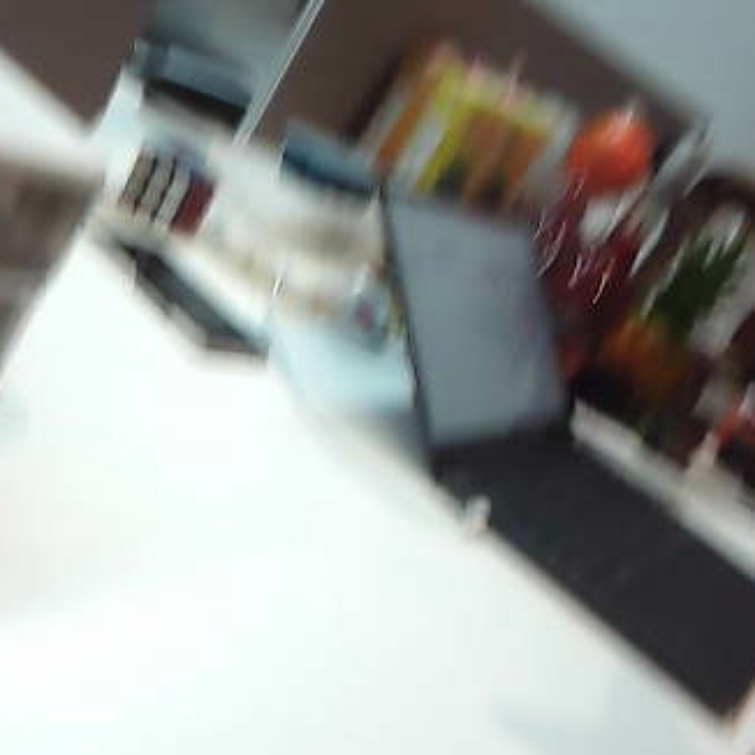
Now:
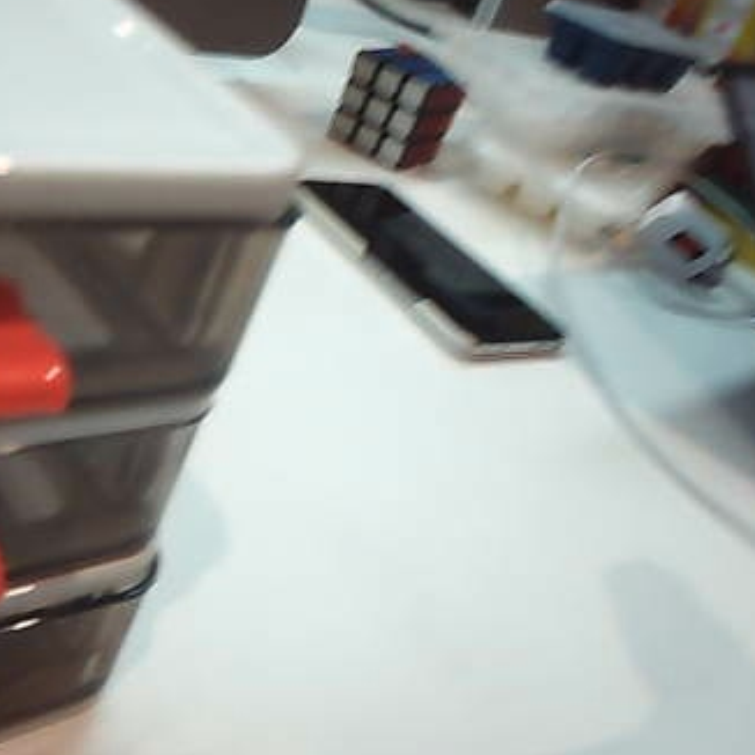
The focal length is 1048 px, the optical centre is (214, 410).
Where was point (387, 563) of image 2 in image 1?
[133, 455]
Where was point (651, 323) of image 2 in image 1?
[335, 363]
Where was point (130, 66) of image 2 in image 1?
[24, 101]
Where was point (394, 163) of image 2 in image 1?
[165, 228]
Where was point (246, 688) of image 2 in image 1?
[38, 496]
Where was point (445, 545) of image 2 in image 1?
[171, 454]
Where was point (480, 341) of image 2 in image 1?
[211, 347]
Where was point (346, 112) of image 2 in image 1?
[132, 185]
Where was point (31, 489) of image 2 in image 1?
out of view
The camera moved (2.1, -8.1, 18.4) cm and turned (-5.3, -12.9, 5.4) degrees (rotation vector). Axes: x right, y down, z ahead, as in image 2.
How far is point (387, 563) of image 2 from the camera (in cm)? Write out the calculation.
Match in image 1: (133, 455)
Lens distortion: small
Corrected for the turn = (133, 455) rotated by (5.3, 12.9, -5.4) degrees = (370, 354)
Shift in y = 354 − 563 = -209 px
Pixels from centre = 354 − 410 = -56 px
Depth = (focal length × move down − pixels from centre × move ahead) ÷ shift = (1048 × (-8.1) − (-56) × 18.4) ÷ (-209) = (-8488.8 − (-1030.4)) ÷ (-209) = -7458.4 ÷ (-209) = 35.7 cm
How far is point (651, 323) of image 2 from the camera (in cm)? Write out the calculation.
Match in image 1: (335, 363)
Lens distortion: small
Corrected for the turn = (335, 363) rotated by (5.3, 12.9, -5.4) degrees = (577, 236)
Shift in y = 236 − 323 = -87 px
Pixels from centre = 236 − 410 = -174 px
Depth = (focal length × move down − pixels from centre × move ahead) ÷ shift = (1048 × (-8.1) − (-174) × 18.4) ÷ (-87) = (-8488.8 − (-3201.6)) ÷ (-87) = -5287.2 ÷ (-87) = 60.8 cm
